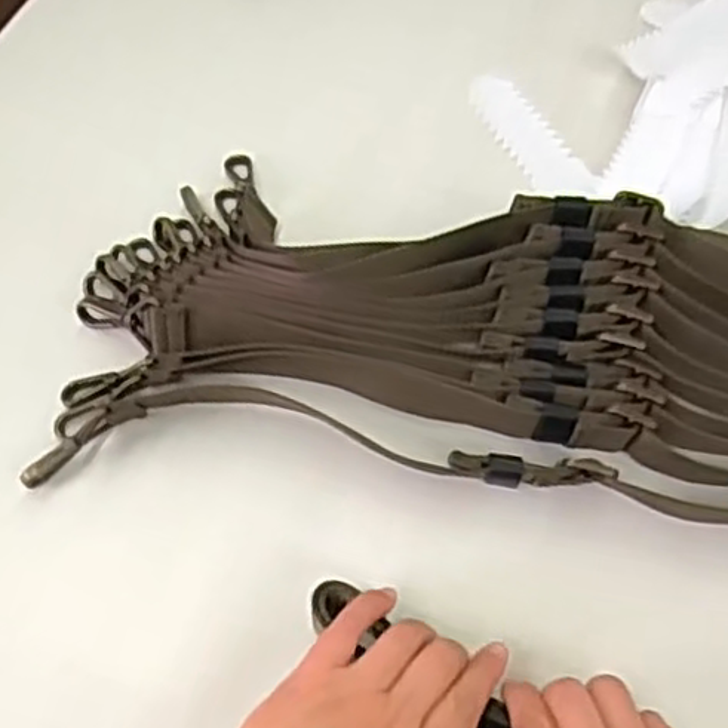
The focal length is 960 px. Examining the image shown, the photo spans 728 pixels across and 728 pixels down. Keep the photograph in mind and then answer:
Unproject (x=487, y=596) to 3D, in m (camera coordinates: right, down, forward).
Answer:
(0.065, 0.124, 0.520)

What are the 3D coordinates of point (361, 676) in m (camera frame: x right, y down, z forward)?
(-0.002, 0.140, 0.434)

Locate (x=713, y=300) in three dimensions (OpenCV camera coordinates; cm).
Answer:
(20.2, -3.7, 56.7)

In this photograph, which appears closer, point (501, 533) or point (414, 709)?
point (414, 709)

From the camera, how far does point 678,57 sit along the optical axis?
702 mm

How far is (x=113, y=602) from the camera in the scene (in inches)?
20.37

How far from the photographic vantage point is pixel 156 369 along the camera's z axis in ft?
1.794

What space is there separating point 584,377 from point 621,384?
0.81 inches

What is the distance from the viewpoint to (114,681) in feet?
1.609

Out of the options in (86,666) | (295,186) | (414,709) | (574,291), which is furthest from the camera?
(295,186)

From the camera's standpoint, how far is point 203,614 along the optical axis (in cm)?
51.7

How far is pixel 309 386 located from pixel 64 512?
0.157 metres

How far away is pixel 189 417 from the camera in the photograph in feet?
1.869

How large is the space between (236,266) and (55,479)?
0.163 metres

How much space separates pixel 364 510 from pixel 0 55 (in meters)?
0.444

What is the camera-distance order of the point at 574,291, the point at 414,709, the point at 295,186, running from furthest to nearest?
the point at 295,186, the point at 574,291, the point at 414,709

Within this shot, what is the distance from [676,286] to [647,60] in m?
0.224

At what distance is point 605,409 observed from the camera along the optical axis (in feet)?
1.737

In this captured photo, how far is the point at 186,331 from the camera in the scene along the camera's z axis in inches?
22.29

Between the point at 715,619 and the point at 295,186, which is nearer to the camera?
the point at 715,619

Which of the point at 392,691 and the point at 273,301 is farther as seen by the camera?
the point at 273,301

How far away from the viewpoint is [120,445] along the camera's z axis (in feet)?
1.832

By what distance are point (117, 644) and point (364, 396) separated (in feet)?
0.635
